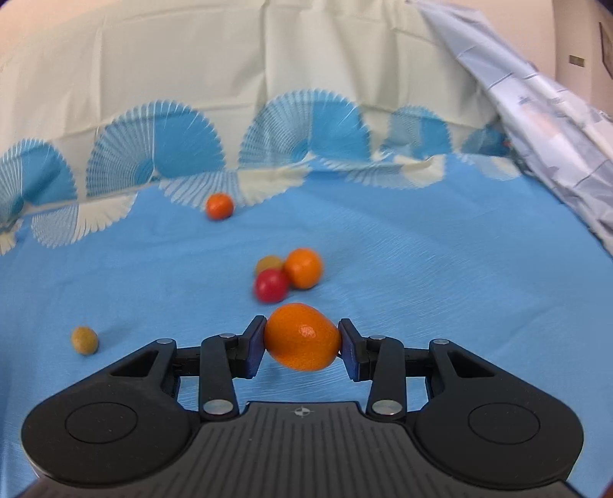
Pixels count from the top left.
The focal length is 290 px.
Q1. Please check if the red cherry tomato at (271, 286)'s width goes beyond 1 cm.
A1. yes

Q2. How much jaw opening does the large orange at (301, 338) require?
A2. Best guess: 3.4 cm.

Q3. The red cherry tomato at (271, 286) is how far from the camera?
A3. Estimated at 24.7 cm.

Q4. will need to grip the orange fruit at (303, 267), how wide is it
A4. Maybe 3.4 cm.

